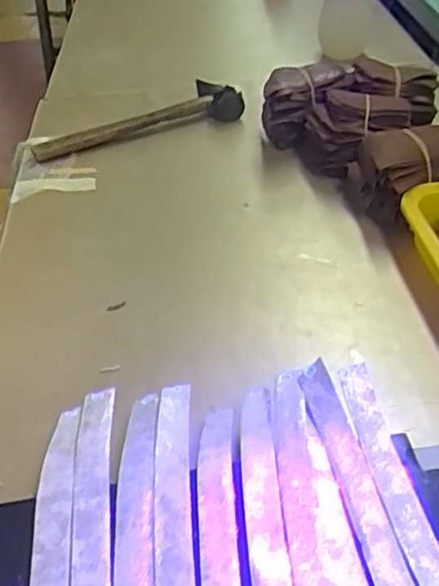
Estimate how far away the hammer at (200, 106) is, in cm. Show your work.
Edges: (33, 145), (244, 101)
Physical size parallel to the image plane ≈ 25.2 cm
Apparent size = √((244 - 33)² + (145 - 101)²) = 216 px
Focal length ≈ 620 px
Depth = focal length × physical size / apparent size = 620 × 25.2 / 216 = 72.3 cm
